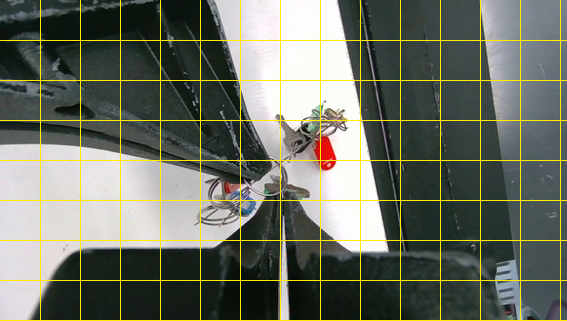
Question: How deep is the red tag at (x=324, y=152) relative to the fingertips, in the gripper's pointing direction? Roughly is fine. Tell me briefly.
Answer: Still 15cm.

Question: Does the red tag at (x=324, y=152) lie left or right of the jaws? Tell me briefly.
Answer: My answer: right.

